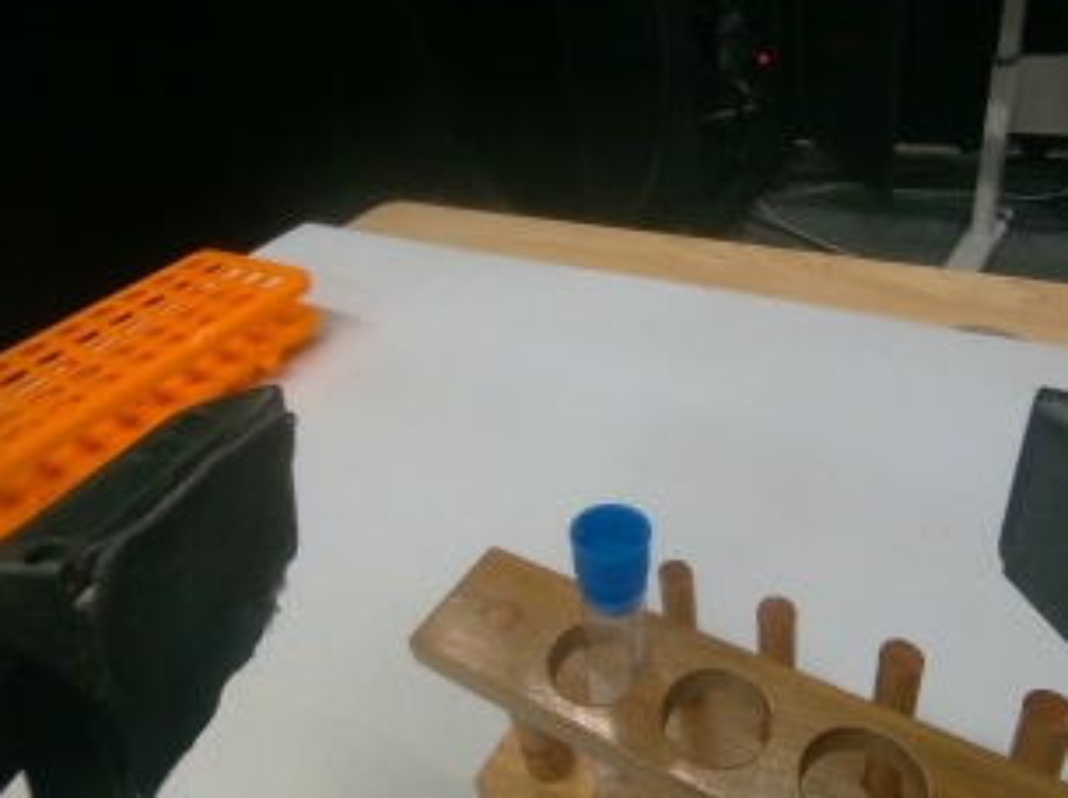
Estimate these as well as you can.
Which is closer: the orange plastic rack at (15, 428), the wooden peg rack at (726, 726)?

wooden peg rack

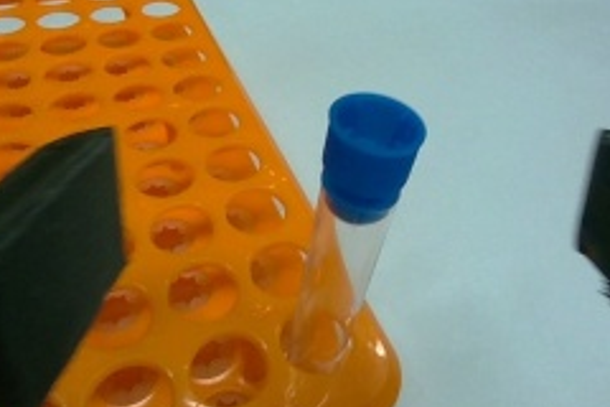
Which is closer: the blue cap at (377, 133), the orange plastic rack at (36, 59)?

blue cap

